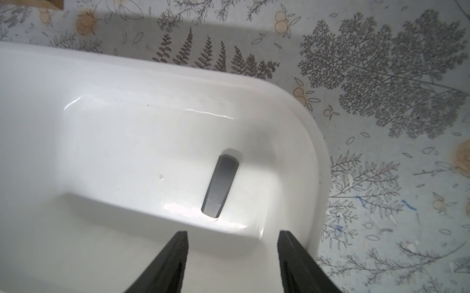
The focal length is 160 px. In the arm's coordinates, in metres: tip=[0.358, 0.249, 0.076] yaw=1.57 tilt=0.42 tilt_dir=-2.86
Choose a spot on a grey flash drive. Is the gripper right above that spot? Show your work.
Grey flash drive: at (219, 186)
Spot straight below the gripper: (241, 201)
Gap right in the picture ~ -0.019 m
Gap up in the picture ~ 0.014 m
Picture right, in the arm's axes = (cos(yaw), sin(yaw)) = (cos(1.57), sin(1.57)) = (0.001, 1.000)
Picture up, in the arm's axes = (-sin(yaw), cos(yaw)) = (-1.000, 0.001)
Move = gap right * picture right + gap up * picture up = -0.019 * (0.001, 1.000) + 0.014 * (-1.000, 0.001) = (-0.014, -0.019) m
New position = tip + move = (0.358, 0.249) + (-0.014, -0.019) = (0.344, 0.230) m
Length of the move = sqrt((-0.014)**2 + (-0.019)**2) = 0.024 m
Lined up (within 0.02 m)? 0.024 >= 0.02, so no
